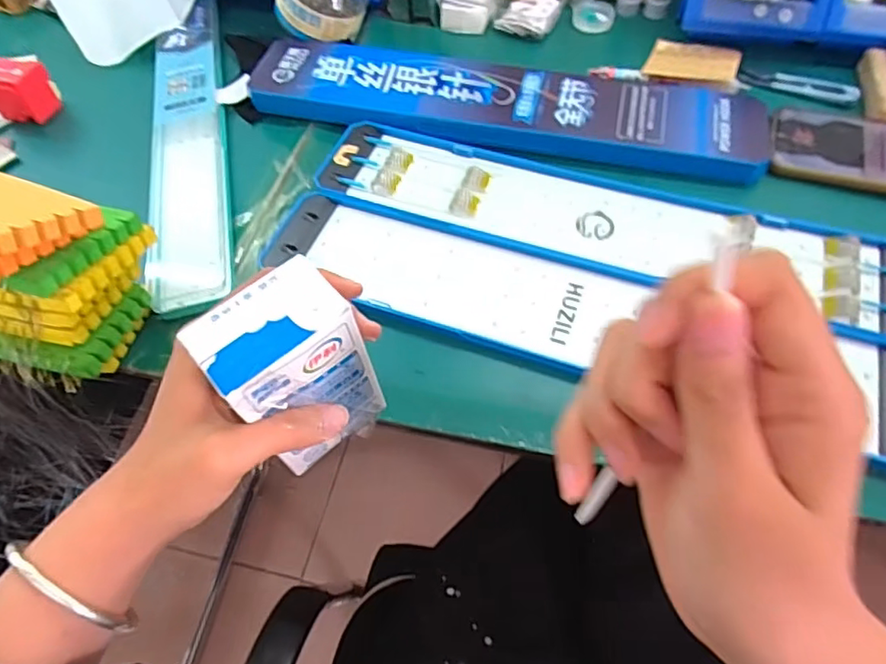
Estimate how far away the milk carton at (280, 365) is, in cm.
29.3
